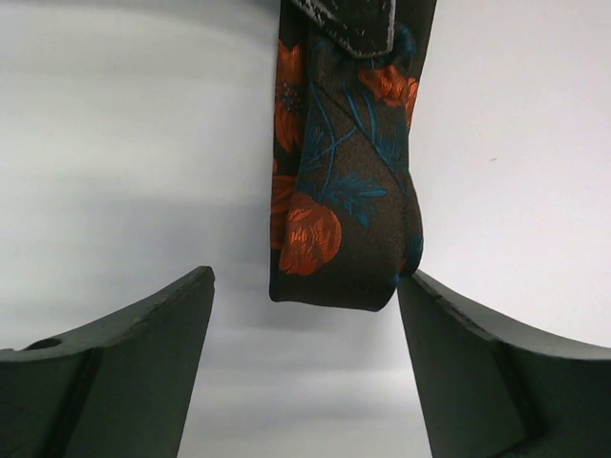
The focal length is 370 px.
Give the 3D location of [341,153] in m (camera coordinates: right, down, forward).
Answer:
(0.010, -0.026, 0.120)

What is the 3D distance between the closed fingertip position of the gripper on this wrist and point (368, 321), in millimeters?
39

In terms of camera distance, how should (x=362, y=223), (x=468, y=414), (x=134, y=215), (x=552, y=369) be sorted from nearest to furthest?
1. (x=552, y=369)
2. (x=468, y=414)
3. (x=362, y=223)
4. (x=134, y=215)

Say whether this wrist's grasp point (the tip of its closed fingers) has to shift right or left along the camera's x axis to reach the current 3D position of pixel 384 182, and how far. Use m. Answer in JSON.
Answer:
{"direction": "right", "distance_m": 0.026}

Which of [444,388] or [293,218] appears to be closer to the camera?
[444,388]

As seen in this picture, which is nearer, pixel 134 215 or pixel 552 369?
pixel 552 369

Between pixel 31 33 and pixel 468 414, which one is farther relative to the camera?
pixel 31 33

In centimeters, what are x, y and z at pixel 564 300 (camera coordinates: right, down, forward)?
(11.6, 3.1, 16.8)

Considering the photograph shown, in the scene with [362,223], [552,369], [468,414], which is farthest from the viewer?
[362,223]

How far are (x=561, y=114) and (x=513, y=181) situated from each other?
0.031 metres

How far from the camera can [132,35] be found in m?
0.127

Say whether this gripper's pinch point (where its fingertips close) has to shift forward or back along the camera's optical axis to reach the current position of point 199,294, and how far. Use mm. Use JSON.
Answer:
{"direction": "back", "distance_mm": 21}

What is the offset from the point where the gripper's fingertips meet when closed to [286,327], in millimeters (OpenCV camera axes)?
(-9, 25, 16)

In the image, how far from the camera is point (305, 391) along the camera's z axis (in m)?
0.176

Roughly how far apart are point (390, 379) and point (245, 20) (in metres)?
0.164

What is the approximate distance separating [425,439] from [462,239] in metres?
0.109

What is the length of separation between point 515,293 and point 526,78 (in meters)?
0.090

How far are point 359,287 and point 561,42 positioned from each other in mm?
117

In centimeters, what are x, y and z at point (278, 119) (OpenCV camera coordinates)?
(-1.2, -4.1, 13.4)

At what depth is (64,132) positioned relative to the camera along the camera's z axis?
0.444 ft

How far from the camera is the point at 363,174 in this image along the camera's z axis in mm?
120

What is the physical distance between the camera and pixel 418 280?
12.5 centimetres

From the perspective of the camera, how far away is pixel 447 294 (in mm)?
109

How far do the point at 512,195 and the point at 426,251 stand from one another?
0.042 m

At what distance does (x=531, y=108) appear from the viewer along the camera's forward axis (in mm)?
141

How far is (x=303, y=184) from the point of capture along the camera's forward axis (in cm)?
12.2

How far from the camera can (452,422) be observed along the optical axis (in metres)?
0.093
